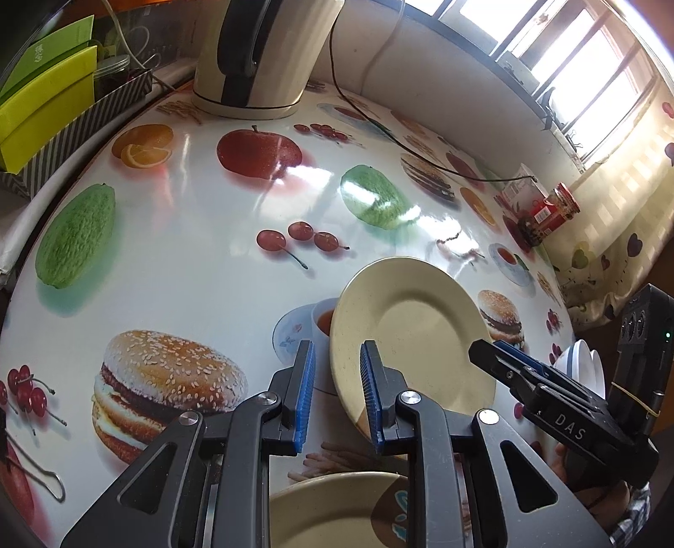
The estimated distance from the surface at <501, 173> to the surface at <355, 198> is 52.0 cm.
The estimated distance from the surface at <486, 130> to the surface at <529, 322> is 42.3 cm.
The estimated distance from the surface at <346, 456> to the surface at <308, 88> is 47.5 cm.
Out of the surface at <308, 88> and the surface at <486, 130>, closest to the camera is the surface at <308, 88>.
Of the surface at <346, 456> and the surface at <529, 322>, the camera is farther from the surface at <529, 322>.
The depth of the surface at <525, 246> exceeds that of the surface at <355, 198> by 14.8 cm.
The z-distance from the camera to the surface at <501, 173> is 50.8 cm.
